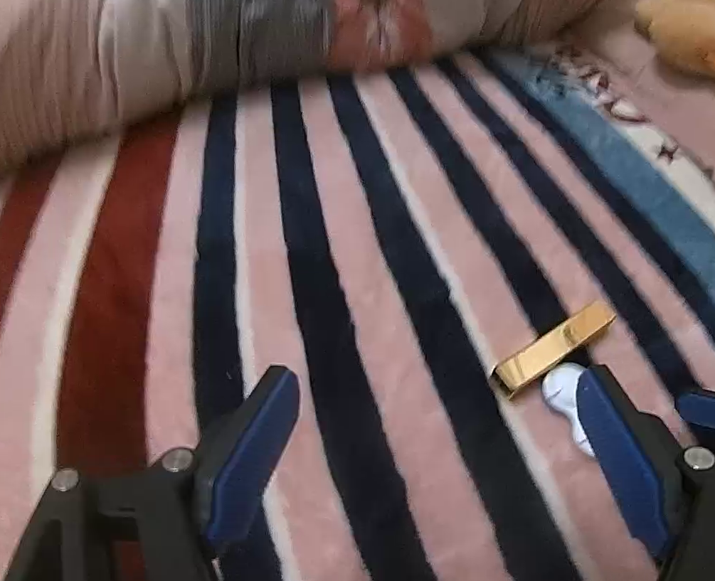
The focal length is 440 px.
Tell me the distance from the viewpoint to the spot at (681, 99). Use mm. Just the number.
368
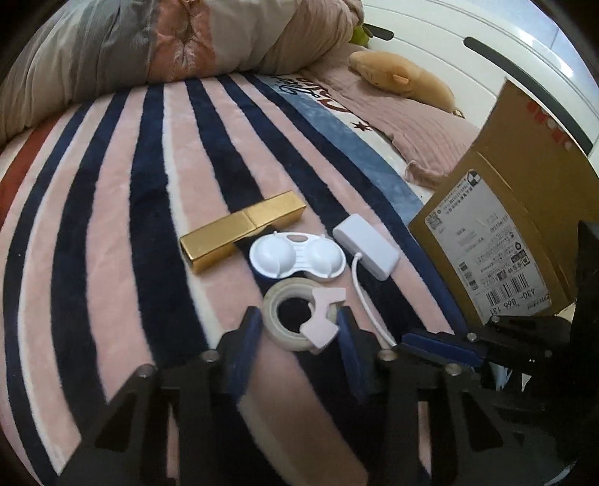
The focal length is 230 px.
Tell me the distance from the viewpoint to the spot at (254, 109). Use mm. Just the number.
276
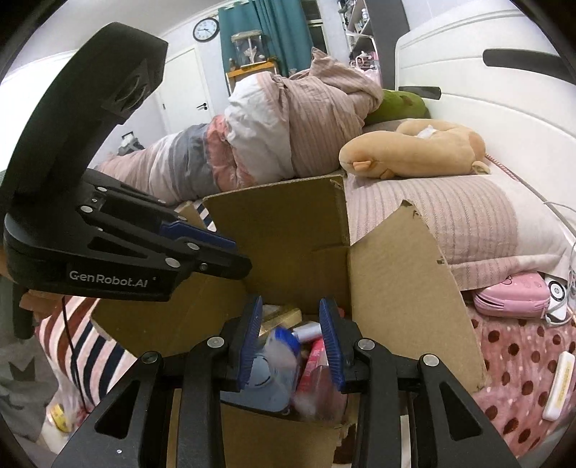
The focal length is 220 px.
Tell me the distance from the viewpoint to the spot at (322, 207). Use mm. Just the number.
180
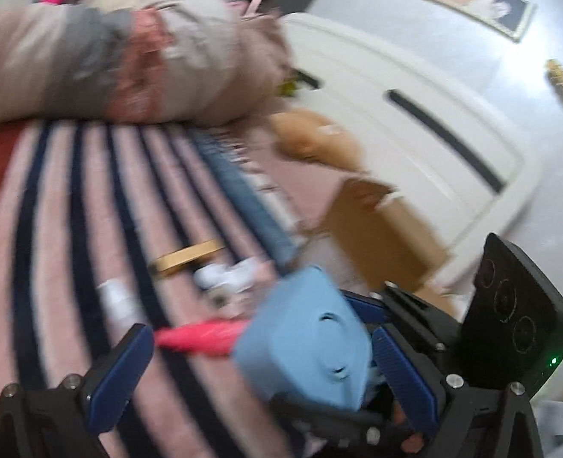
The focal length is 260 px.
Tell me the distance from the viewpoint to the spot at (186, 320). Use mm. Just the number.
243
